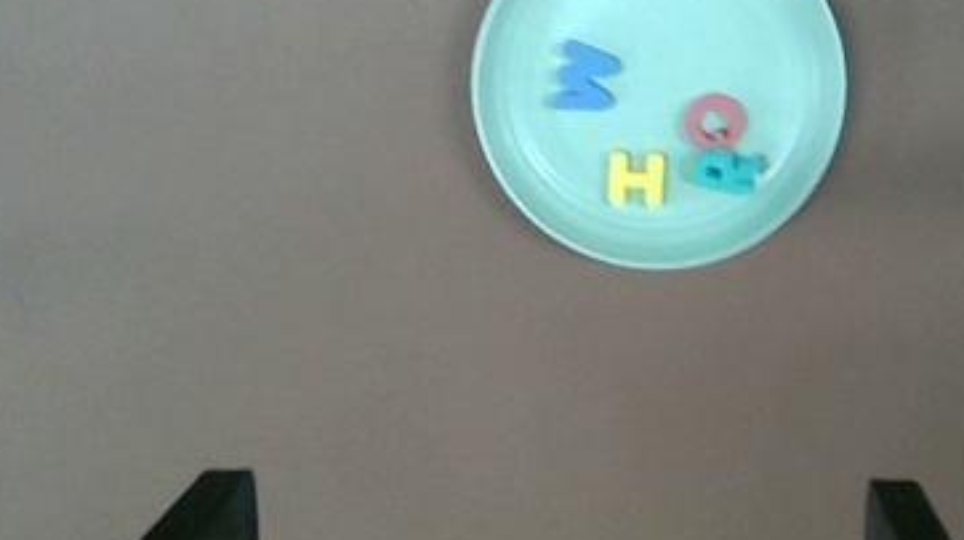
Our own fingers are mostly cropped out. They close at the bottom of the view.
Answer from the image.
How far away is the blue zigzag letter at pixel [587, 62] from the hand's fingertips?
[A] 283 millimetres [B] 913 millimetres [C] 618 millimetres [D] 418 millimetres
[D] 418 millimetres
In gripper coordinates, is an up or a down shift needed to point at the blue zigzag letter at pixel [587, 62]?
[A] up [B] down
[A] up
